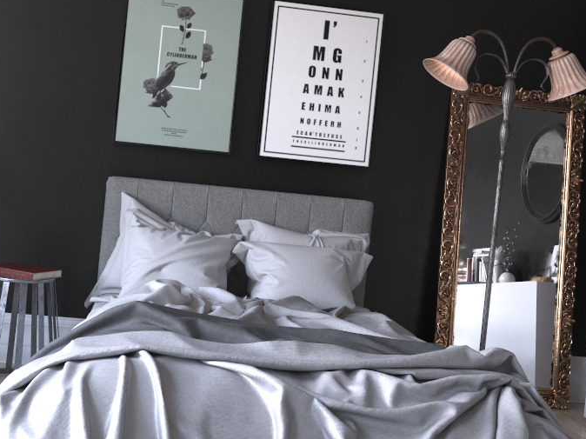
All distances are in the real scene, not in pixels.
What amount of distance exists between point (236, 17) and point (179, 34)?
0.40 meters

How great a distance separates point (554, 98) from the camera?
487 cm

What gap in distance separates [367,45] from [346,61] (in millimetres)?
181

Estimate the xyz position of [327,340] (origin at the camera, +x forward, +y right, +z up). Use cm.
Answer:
(330, 14, -51)

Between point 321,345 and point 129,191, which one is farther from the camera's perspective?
point 129,191

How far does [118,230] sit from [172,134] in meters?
0.73

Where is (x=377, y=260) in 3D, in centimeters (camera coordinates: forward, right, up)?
(545, 59, -28)

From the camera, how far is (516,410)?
109 inches

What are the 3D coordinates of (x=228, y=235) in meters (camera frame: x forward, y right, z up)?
(4.99, -0.42, -0.10)

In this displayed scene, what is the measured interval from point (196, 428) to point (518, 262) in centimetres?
353

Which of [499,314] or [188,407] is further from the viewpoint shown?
[499,314]

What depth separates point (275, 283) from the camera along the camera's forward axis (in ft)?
14.9

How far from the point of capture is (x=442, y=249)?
539 cm

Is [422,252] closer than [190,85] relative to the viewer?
No

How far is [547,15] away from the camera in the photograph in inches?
219

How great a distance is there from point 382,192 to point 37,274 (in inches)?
94.6

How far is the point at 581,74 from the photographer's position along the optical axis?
482cm

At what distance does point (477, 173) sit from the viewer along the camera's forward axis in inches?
215

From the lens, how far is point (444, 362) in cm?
307

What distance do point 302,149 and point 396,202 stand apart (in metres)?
0.77

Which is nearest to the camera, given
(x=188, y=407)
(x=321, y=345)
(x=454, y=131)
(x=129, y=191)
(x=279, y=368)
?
(x=188, y=407)

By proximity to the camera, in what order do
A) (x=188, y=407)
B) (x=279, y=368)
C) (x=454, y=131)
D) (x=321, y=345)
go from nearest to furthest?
1. (x=188, y=407)
2. (x=279, y=368)
3. (x=321, y=345)
4. (x=454, y=131)

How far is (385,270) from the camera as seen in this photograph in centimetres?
546
